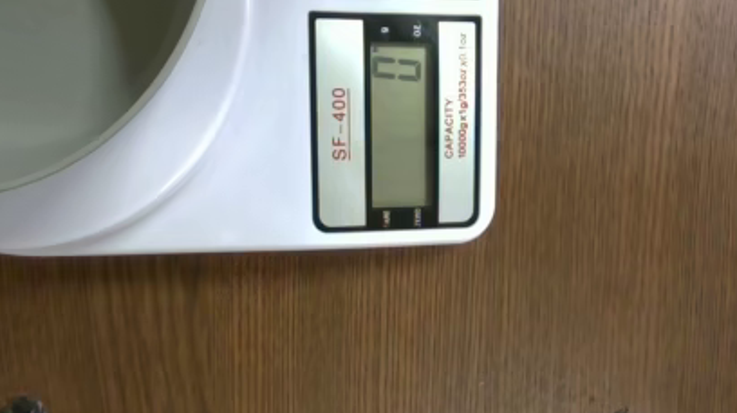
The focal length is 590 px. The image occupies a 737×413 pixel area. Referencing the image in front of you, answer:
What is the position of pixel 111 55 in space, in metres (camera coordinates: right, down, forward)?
(-0.071, -0.042, 0.159)

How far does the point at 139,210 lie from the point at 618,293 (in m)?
0.173

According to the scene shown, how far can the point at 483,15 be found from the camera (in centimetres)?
19.5

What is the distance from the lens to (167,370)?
0.683 ft

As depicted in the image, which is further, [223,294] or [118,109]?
[223,294]

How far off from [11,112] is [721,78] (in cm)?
23.6

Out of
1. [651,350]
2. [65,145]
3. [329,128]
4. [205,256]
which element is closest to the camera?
[65,145]

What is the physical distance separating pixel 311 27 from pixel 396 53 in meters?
0.028

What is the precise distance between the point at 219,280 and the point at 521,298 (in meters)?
0.111

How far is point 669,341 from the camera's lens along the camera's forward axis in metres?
0.228

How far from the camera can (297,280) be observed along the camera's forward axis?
0.691 ft

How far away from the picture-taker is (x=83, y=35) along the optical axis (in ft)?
0.520

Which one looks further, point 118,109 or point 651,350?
point 651,350

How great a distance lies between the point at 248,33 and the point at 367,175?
0.186ft

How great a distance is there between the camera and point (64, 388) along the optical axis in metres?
0.205

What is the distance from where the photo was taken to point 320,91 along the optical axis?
0.185 m

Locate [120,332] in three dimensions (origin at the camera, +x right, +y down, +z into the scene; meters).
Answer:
(-0.090, 0.046, 0.205)

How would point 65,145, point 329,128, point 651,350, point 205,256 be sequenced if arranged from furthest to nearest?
point 651,350 → point 205,256 → point 329,128 → point 65,145

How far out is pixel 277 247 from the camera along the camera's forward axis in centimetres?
18.6

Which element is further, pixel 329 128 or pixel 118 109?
pixel 329 128

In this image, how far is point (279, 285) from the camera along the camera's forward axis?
0.690ft

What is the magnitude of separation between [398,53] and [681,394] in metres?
0.170

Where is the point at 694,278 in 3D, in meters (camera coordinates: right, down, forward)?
(0.123, 0.027, 0.227)
